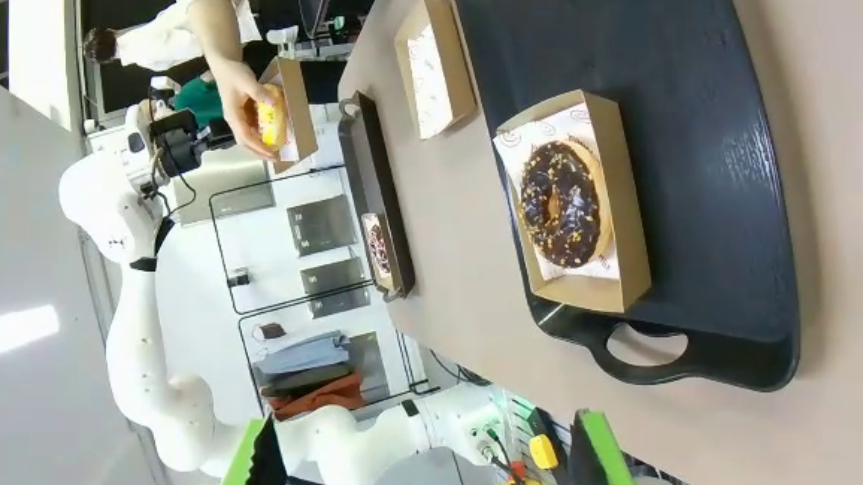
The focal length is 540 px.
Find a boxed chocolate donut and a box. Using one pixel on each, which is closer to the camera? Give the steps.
Boxed chocolate donut: at (563, 148), depth: about 34.8 cm
Box: at (436, 81), depth: about 58.0 cm
Comparison: 34.8 < 58.0
Closer: boxed chocolate donut
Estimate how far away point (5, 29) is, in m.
3.381
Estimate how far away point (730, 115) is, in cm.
24.2
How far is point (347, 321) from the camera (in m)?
4.555
